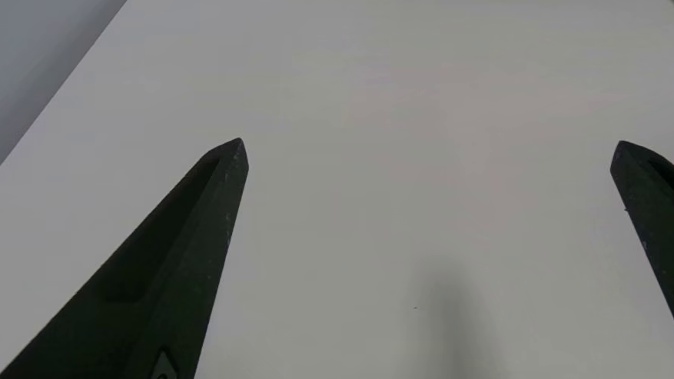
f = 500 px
[request] I want to know how far the spot at pixel (362, 332) is from the camera. A rough figure will do.
[reply] 19 cm
[request] What depth would a depth sensor at the camera report for the spot at pixel (11, 121)? A rough figure will do.
[reply] 33 cm
[request] How much distance separates the camera from the spot at pixel (23, 44)? A rough figure will do.
[reply] 35 cm
[request] For this image, determine the depth of the spot at pixel (23, 338). A rough figure will do.
[reply] 22 cm
